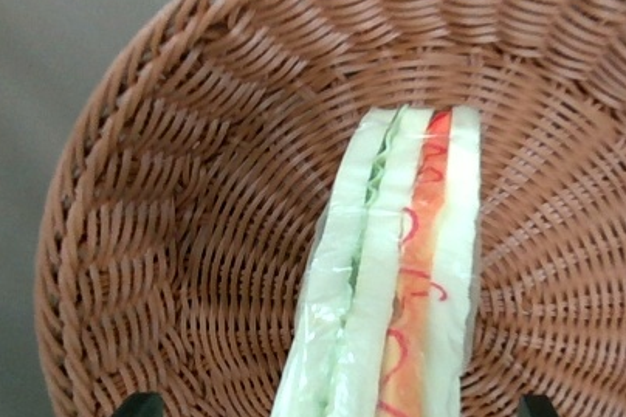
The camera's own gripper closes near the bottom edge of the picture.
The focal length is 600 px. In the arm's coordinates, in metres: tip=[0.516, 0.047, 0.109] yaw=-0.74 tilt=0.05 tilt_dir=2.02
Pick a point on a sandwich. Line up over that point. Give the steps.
Sandwich: pixel (381, 327)
Going straight down, the gripper lands at: (345, 403)
Error right in the picture ≈ 0.010 m
Error up in the picture ≈ 0.019 m
Picture right, in the arm's axes = (cos(yaw), sin(yaw)) = (cos(-0.74), sin(-0.74)) = (0.738, -0.674)
Picture up, in the arm's axes = (-sin(yaw), cos(yaw)) = (0.674, 0.738)
Move = error right · picture right + error up · picture up = 0.010 · (0.738, -0.674) + 0.019 · (0.674, 0.738) = (0.020, 0.007) m
Target = tip + move = (0.516, 0.047) + (0.020, 0.007) = (0.536, 0.054) m
Distance to move = √(0.020² + 0.007²) = 0.021 m
Lined up before the move (within 0.02 m)? 0.021 ≥ 0.02, so no
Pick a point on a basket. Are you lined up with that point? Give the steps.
Basket: pixel (168, 155)
Going straight down, the gripper lands at: (345, 403)
Error right in the picture ≈ -0.079 m
Error up in the picture ≈ 0.064 m
Picture right, in the arm's axes = (cos(yaw), sin(yaw)) = (cos(-0.74), sin(-0.74)) = (0.738, -0.674)
Picture up, in the arm's axes = (-sin(yaw), cos(yaw)) = (0.674, 0.738)
Move = error right · picture right + error up · picture up = -0.079 · (0.738, -0.674) + 0.064 · (0.674, 0.738) = (-0.015, 0.100) m
Target = tip + move = (0.516, 0.047) + (-0.015, 0.100) = (0.501, 0.147) m
Distance to move = √((-0.015)² + 0.100²) = 0.101 m
Lined up (within 0.02 m)? 0.101 ≥ 0.02, so no
